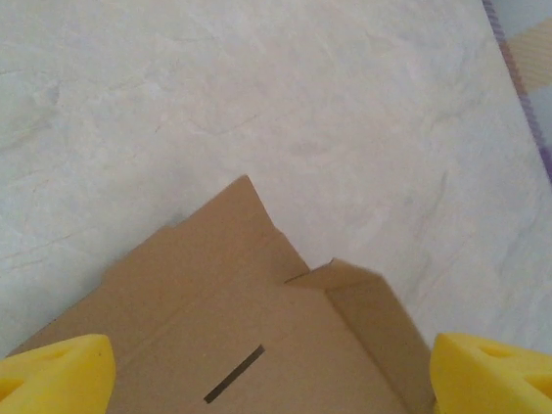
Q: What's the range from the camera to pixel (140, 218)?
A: Estimated at 21.6 centimeters.
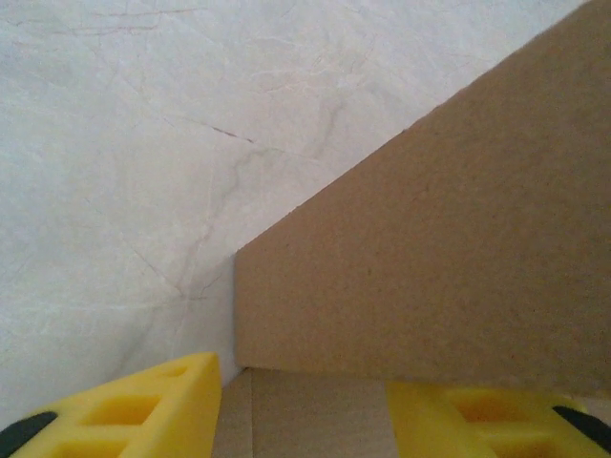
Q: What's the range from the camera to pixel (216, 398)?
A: Estimated at 8.9 centimeters.
